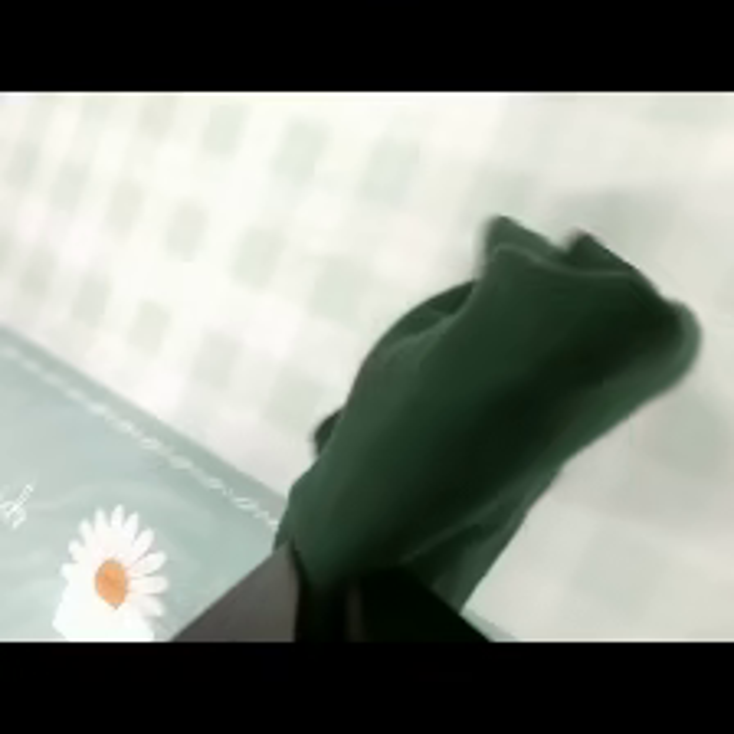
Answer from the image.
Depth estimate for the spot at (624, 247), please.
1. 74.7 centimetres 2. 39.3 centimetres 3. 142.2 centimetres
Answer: 2
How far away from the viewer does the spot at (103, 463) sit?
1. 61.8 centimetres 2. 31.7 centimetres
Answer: 1
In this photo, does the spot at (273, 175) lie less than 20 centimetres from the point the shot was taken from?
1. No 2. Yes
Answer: 1
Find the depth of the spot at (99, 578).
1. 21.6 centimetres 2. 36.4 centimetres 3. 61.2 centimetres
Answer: 3
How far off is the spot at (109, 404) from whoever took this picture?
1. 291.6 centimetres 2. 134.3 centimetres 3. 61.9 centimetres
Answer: 3
